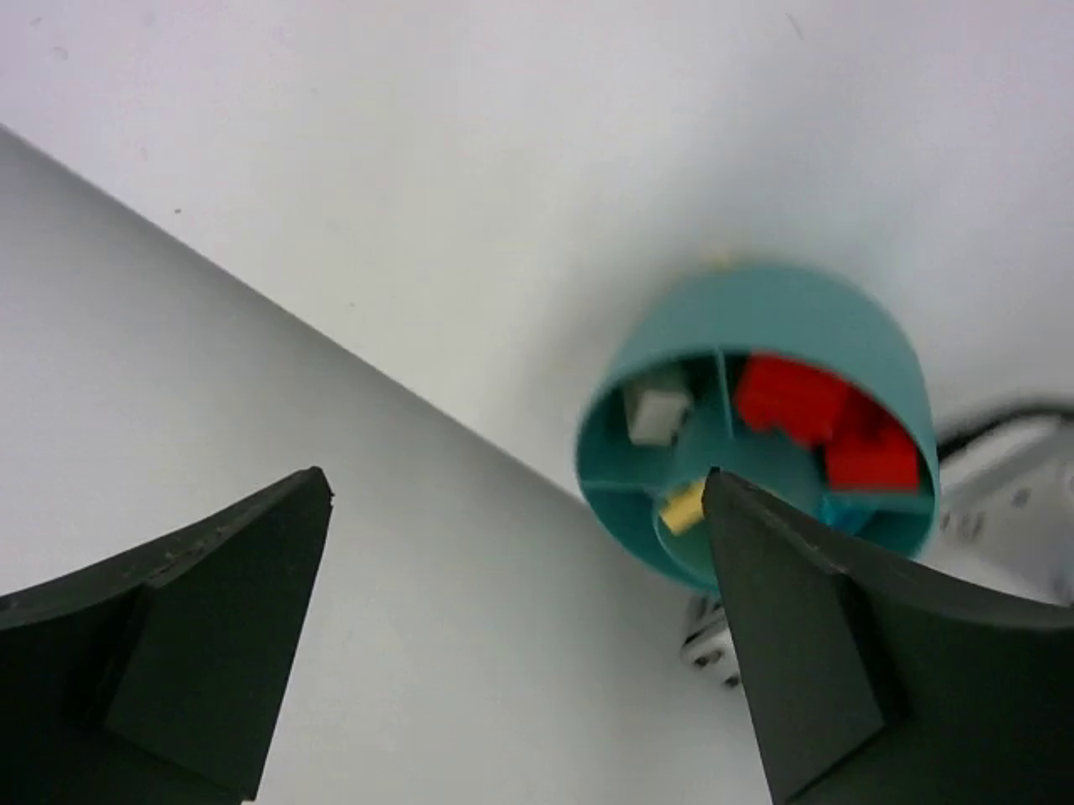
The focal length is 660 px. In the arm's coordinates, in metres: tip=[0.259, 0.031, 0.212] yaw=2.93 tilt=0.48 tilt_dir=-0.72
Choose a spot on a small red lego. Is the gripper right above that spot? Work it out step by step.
Small red lego: pixel (789, 394)
Going straight down, the gripper lands at: (710, 194)
Error right in the picture ≈ 0.054 m
Error up in the picture ≈ -0.040 m
Picture right, in the arm's axes = (cos(yaw), sin(yaw)) = (cos(2.93), sin(2.93)) = (-0.978, 0.210)
Picture up, in the arm's axes = (-sin(yaw), cos(yaw)) = (-0.210, -0.978)
Move = error right × picture right + error up × picture up = 0.054 × (-0.978, 0.210) + (-0.040) × (-0.210, -0.978) = (-0.044, 0.050) m
Target = tip + move = (0.259, 0.031) + (-0.044, 0.050) = (0.215, 0.081) m
Length of the move = √((-0.044)² + 0.050²) = 0.067 m
Lined up (within 0.02 m)? 0.067 ≥ 0.02, so no
